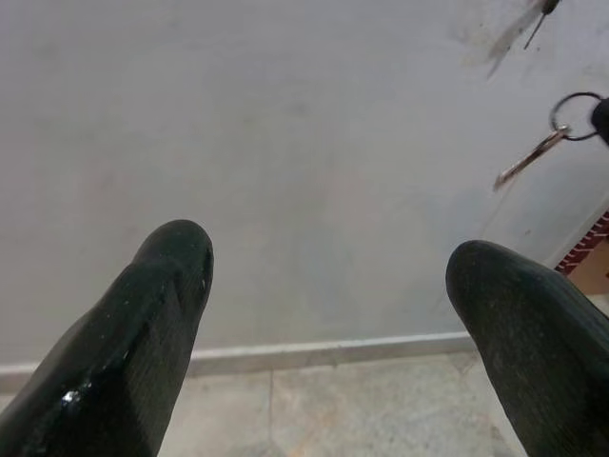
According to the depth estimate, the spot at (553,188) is 821 mm from the camera.
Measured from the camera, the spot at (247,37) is 475 mm away.
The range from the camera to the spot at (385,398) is 1018 mm.
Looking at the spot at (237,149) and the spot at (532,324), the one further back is the spot at (237,149).
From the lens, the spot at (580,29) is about 577 mm away.
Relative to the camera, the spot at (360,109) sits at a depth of 578 mm.
